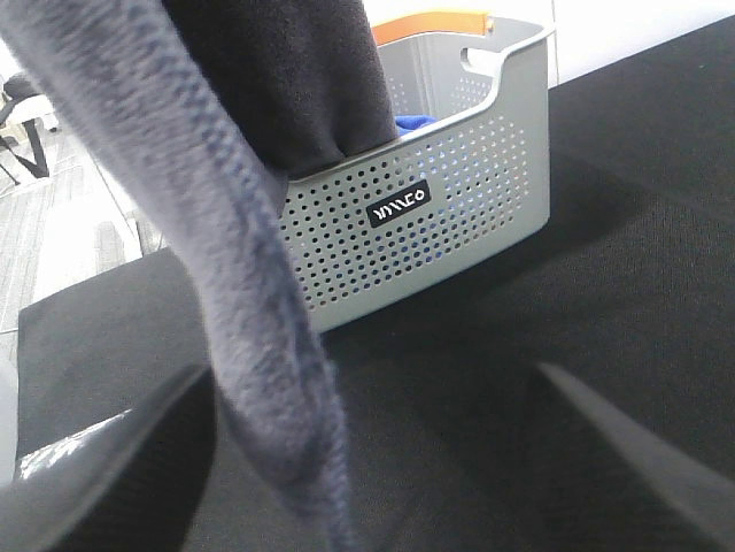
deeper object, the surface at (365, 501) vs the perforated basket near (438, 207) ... perforated basket near (438, 207)
